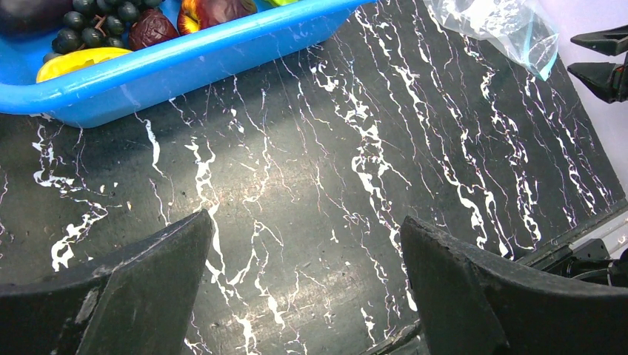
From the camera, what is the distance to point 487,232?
456 millimetres

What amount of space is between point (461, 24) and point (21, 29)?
589 millimetres

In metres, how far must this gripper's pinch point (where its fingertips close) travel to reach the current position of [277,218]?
0.210

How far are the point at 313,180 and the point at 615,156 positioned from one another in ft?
2.055

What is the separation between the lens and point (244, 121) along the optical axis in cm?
36.8

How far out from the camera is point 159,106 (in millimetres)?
339

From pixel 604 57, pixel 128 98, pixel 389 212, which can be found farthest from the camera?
pixel 604 57

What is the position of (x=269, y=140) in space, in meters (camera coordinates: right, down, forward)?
(-0.045, -0.046, 0.373)

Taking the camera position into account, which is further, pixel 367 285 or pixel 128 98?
pixel 367 285

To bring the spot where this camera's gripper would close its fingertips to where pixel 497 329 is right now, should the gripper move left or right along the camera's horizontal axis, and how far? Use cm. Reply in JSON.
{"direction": "right", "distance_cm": 4.5}

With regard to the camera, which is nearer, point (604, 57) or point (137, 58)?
point (137, 58)

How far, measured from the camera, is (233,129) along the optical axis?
36.1cm

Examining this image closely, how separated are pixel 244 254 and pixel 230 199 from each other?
2.38 inches

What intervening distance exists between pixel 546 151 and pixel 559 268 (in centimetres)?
19.8

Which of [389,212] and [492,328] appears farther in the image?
[389,212]

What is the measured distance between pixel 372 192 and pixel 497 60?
367mm

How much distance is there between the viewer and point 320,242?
0.366 meters

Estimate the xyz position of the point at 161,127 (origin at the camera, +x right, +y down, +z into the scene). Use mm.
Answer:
(-154, -56, 334)

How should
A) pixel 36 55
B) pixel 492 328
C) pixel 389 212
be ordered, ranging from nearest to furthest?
pixel 492 328, pixel 36 55, pixel 389 212

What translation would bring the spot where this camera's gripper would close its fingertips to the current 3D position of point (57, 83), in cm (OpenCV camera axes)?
(-15.4, -7.9, 4.7)

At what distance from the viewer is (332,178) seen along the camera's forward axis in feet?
1.279

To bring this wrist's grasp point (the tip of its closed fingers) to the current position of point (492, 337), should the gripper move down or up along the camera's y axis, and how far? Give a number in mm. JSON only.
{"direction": "down", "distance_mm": 18}

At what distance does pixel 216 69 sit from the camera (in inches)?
12.73

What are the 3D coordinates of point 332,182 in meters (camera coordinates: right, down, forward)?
(0.029, 0.002, 0.389)

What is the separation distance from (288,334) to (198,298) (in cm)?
10.0

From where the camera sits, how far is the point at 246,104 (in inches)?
14.70

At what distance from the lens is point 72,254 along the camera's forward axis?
0.929 ft
